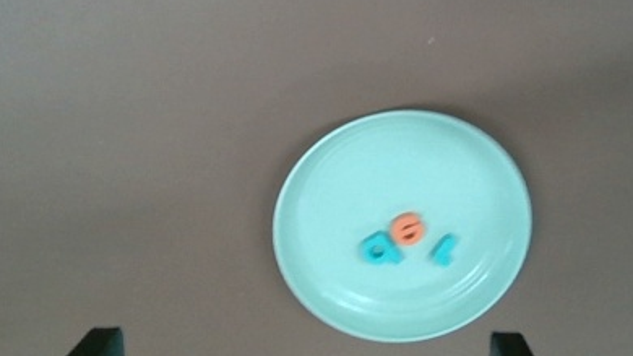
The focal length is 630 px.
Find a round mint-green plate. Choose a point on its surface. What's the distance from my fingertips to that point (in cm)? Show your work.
Where the fingertips would meet: pixel (313, 346), depth: about 16.4 cm
Round mint-green plate: pixel (421, 163), depth: about 49.1 cm
Forward = object depth - fingertip depth = 49.1 - 16.4 = 32.7 cm
Right of the fingertips: about 6.3 cm
Down from the fingertips: about -2.4 cm
Distance = sqrt(forward^2 + right^2 + down^2) = sqrt(32.7^2 + 6.3^2 + (-2.4)^2) = 33.4 cm
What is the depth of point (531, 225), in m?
0.511
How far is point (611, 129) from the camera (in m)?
0.487
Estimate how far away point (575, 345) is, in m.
0.547
